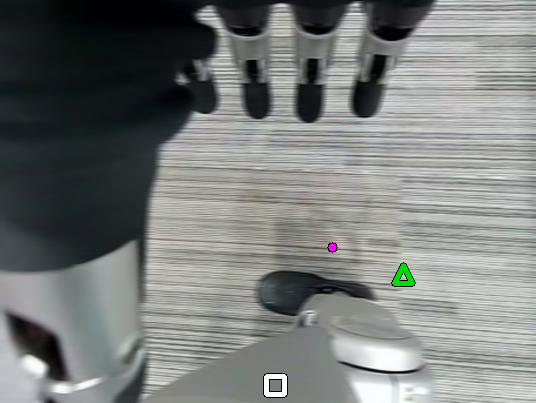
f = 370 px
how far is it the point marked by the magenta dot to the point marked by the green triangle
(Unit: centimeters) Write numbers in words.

thirteen centimetres

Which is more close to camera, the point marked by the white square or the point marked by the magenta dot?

the point marked by the white square

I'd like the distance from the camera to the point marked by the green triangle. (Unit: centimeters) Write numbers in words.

sixty-two centimetres

